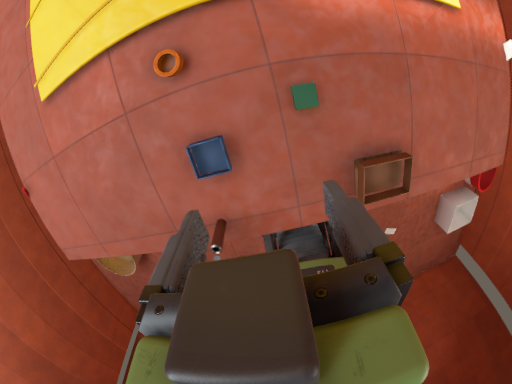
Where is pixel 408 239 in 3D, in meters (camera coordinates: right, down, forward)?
(1.444, 0.450, 1.580)

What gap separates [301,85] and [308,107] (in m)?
0.043

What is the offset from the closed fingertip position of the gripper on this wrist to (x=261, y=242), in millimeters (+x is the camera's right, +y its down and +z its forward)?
(36, 360, 1362)

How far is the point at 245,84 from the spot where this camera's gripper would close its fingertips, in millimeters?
275

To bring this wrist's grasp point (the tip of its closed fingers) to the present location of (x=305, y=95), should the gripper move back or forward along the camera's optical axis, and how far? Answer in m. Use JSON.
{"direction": "forward", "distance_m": 0.183}

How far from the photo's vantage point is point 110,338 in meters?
1.491

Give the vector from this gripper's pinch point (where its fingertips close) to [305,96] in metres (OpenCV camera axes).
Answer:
(0.084, -0.186, 0.184)

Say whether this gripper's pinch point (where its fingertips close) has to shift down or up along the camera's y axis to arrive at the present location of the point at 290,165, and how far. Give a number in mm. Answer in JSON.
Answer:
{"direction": "up", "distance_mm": 68}

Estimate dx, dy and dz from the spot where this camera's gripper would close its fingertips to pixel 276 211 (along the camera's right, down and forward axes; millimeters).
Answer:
(41, 29, 305)

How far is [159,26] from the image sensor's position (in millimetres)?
274

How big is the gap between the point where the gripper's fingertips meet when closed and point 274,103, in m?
0.265

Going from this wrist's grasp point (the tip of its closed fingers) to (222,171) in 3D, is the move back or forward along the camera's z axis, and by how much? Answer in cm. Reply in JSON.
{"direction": "forward", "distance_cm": 23.7}

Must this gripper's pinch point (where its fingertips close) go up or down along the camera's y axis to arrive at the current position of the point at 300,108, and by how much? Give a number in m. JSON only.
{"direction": "up", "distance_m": 0.165}

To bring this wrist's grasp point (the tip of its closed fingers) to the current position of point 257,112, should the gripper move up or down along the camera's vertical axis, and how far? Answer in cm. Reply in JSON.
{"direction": "up", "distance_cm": 15.9}

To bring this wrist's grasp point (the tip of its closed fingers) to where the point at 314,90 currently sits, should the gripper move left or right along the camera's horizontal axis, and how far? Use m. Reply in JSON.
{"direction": "right", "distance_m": 0.100}

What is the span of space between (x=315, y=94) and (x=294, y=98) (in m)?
0.040

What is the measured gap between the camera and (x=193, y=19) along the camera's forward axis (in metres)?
0.274

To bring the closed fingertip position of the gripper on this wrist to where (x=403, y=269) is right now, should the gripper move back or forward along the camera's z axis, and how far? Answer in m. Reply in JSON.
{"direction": "back", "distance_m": 0.091}

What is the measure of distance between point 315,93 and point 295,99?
0.129 feet

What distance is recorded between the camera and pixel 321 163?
0.410 meters
